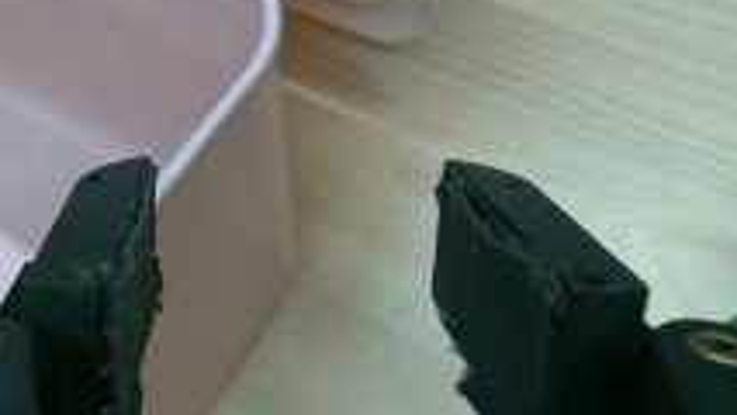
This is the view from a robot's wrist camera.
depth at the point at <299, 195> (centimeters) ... 27.4
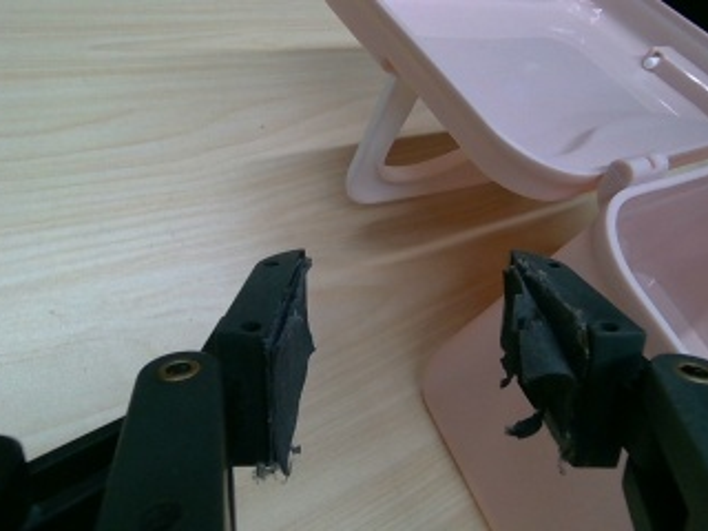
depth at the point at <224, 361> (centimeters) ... 7.4
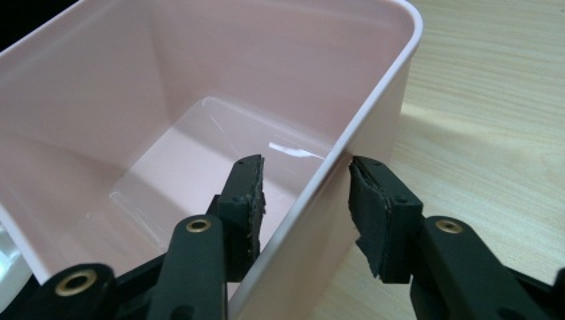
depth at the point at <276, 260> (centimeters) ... 7.5
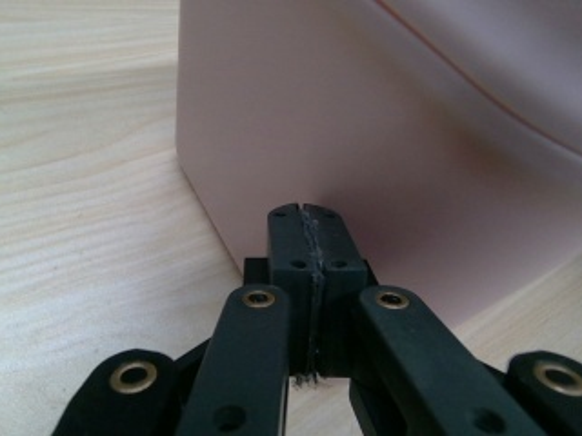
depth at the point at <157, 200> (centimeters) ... 18.8
